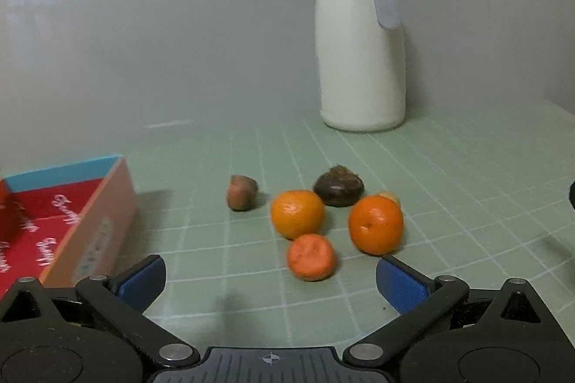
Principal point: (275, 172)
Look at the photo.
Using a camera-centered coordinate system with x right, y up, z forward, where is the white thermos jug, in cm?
(11.3, 15.8, 37.5)

